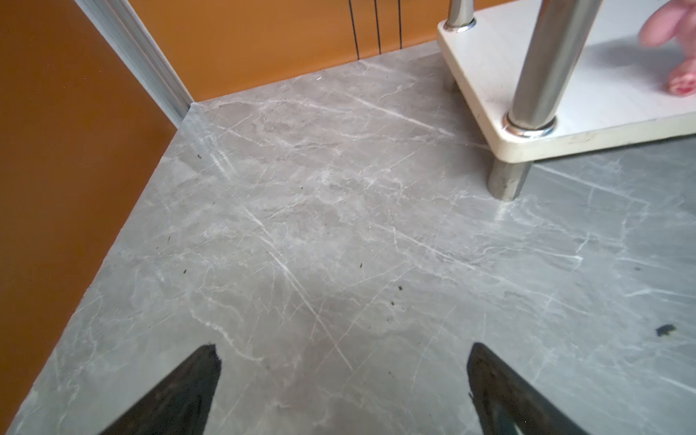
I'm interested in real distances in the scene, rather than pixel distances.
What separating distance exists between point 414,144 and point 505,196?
104 mm

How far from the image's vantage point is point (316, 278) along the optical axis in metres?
0.22

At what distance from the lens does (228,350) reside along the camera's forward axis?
0.20 metres

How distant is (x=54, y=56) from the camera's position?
295mm

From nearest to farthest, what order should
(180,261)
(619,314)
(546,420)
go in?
(546,420)
(619,314)
(180,261)

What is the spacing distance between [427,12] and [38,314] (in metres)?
0.59

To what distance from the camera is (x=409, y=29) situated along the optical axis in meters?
0.42

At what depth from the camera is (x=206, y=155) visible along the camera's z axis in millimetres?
352

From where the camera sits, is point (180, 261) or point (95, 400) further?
point (180, 261)

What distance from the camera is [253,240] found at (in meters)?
0.25

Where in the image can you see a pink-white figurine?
[692, 35]

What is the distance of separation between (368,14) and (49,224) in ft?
1.56

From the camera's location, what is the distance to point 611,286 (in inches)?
6.69

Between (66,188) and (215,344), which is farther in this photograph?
(66,188)

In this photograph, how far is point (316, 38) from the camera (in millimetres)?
422

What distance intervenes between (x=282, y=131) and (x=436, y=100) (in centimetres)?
19.8

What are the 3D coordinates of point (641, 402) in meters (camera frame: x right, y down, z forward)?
(0.149, 0.088, 0.139)

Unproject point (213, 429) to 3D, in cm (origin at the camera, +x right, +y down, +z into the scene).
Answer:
(-8.7, 12.9, 17.1)
